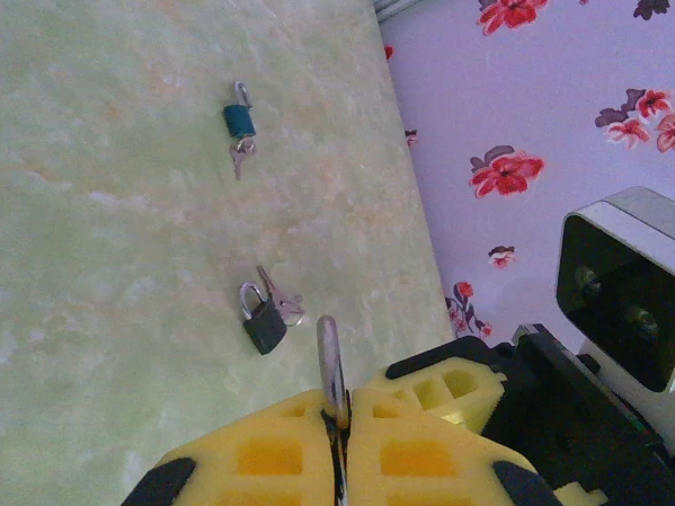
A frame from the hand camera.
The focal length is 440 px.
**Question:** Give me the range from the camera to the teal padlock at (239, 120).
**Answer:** 35.5 cm

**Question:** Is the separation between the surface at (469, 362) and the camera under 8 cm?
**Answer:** nope

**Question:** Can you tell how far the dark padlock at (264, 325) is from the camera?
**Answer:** 32.0 cm

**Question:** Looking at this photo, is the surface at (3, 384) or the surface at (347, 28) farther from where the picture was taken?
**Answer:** the surface at (347, 28)

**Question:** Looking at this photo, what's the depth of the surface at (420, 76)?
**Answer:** 80.1 cm

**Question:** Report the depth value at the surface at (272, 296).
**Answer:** 34.9 cm

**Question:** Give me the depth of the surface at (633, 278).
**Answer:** 11.1 cm

